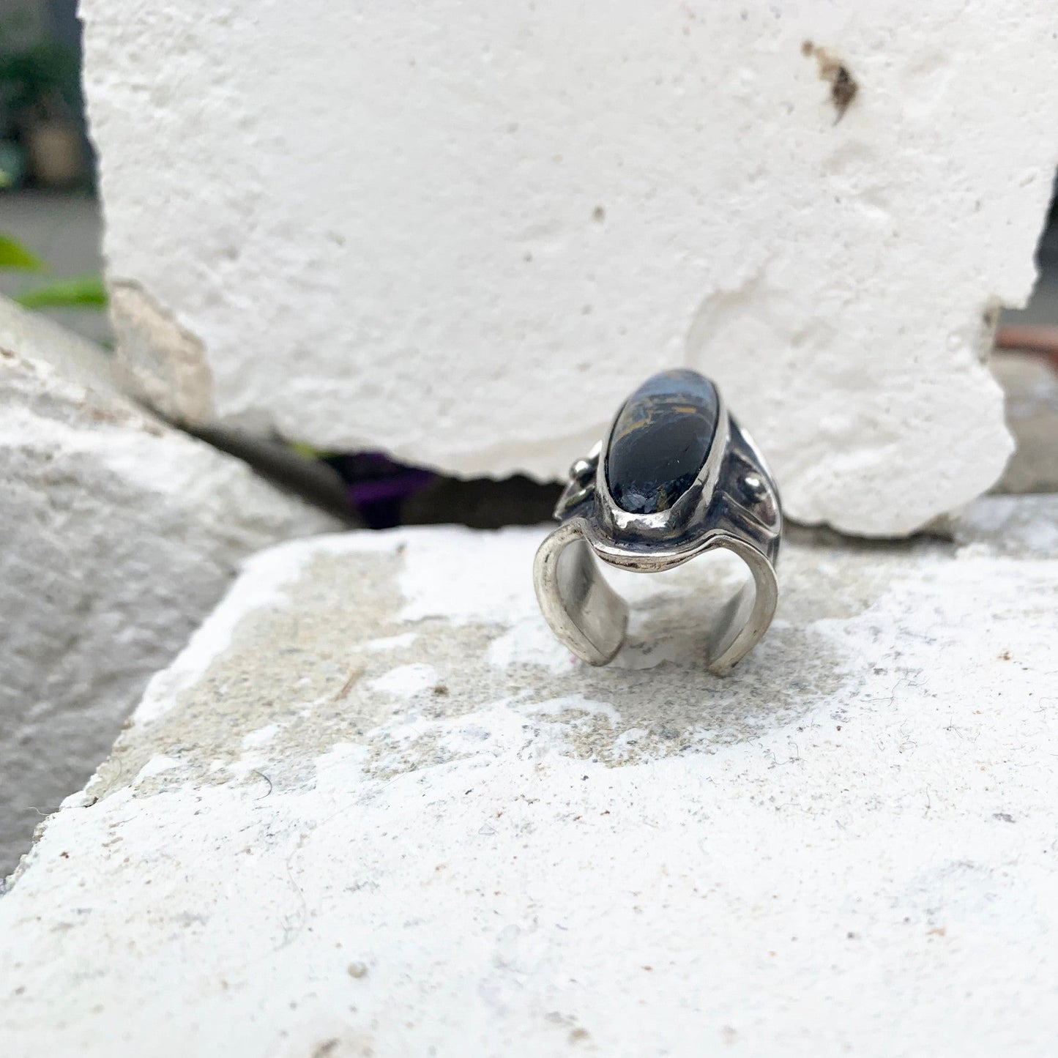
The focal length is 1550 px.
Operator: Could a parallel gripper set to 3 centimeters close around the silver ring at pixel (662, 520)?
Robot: yes
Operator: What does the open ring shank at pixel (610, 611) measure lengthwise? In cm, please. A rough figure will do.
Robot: 2 centimeters
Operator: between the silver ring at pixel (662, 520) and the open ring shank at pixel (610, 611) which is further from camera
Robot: the open ring shank
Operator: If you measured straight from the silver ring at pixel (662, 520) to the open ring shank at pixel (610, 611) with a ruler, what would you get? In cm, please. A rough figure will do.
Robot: 2 centimeters
